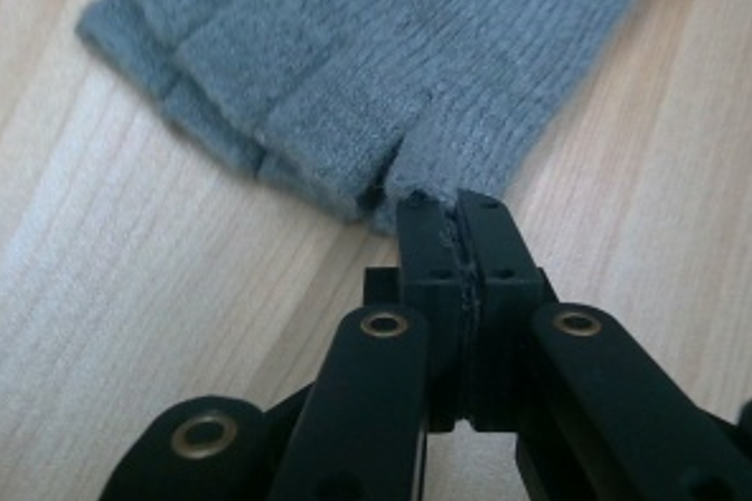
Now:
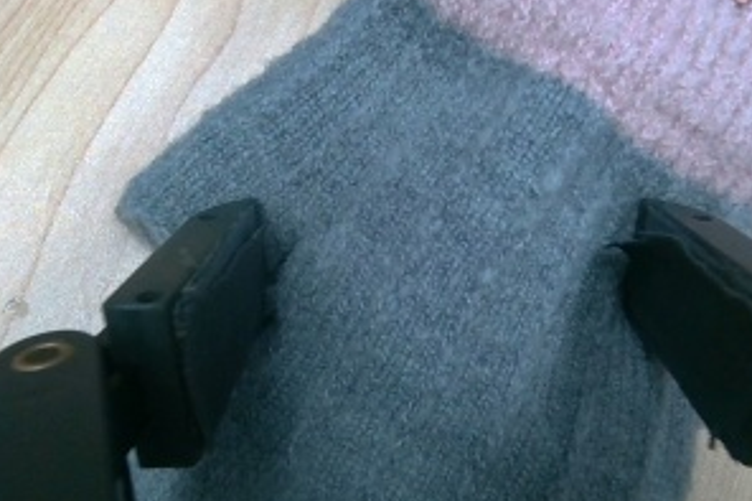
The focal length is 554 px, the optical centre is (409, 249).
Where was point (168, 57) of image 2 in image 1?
out of view
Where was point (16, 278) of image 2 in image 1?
out of view
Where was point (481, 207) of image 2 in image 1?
out of view
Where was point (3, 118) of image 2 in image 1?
out of view
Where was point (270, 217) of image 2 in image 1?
out of view
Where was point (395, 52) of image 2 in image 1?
out of view
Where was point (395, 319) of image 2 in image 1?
out of view
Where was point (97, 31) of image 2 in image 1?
out of view
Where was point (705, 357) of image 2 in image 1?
on the gripper
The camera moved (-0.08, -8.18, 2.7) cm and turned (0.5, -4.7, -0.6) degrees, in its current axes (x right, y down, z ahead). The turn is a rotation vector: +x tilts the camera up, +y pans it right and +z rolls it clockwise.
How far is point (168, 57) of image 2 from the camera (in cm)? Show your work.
Match in image 1: out of view, so can't triangulate
Estimated depth ≈ 12.1 cm
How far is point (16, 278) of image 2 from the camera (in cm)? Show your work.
Match in image 1: out of view, so can't triangulate
Estimated depth ≈ 10.6 cm
